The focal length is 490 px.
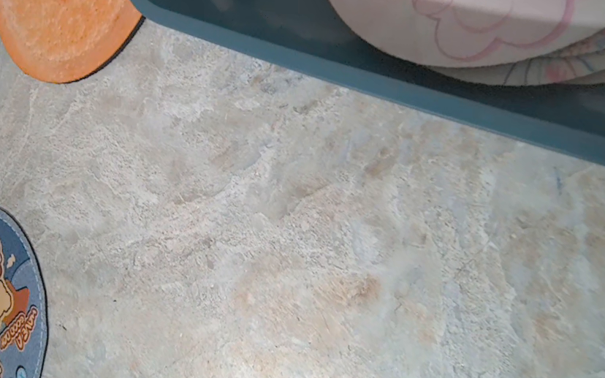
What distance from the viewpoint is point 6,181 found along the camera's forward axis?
409mm

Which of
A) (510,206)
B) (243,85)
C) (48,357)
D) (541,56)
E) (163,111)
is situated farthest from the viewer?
(48,357)

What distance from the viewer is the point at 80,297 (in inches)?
14.51

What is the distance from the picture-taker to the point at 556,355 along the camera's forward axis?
0.24 meters

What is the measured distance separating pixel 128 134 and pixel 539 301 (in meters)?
0.27

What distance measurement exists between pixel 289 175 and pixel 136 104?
0.439 ft

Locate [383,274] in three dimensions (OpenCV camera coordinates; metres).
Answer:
(0.040, 0.041, 0.272)

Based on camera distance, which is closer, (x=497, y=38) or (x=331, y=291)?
(x=497, y=38)

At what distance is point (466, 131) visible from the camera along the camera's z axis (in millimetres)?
255

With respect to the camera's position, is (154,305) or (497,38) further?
(154,305)

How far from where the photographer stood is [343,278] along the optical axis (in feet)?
0.92

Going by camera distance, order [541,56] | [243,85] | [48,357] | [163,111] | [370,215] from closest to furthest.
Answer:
[541,56] < [370,215] < [243,85] < [163,111] < [48,357]

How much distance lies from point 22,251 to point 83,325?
91 mm

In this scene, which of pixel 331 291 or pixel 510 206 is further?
pixel 331 291

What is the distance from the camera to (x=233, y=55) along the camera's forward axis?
12.13 inches

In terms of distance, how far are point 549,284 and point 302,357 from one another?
0.431ft

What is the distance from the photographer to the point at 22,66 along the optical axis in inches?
15.41

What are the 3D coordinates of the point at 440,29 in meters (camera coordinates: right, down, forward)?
(0.062, -0.070, 0.237)

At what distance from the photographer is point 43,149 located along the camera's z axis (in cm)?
38.8

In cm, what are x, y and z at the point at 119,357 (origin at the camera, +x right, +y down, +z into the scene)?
(-13.5, 11.4, 35.2)

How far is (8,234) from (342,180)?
12.22 inches

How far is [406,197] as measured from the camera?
26.7cm

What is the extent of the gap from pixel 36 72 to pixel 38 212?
11.1 centimetres
